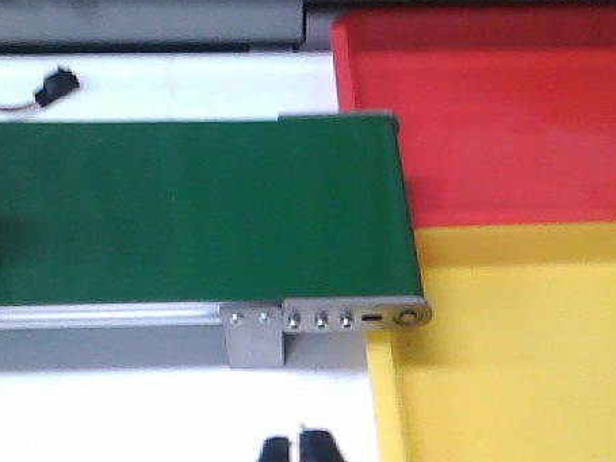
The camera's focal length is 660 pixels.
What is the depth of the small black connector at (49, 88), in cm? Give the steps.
Physical size ≈ 3.6 cm
Edge pixels: (35, 98), (73, 74)
Size in the image = √((73 − 35)² + (98 − 74)²) = 45 px
Distance from the camera = focal length × physical size / size in the image = 660 × 3.6 / 45 = 52.8 cm
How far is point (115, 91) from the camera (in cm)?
55.9
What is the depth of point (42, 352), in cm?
41.5
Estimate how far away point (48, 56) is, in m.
0.587
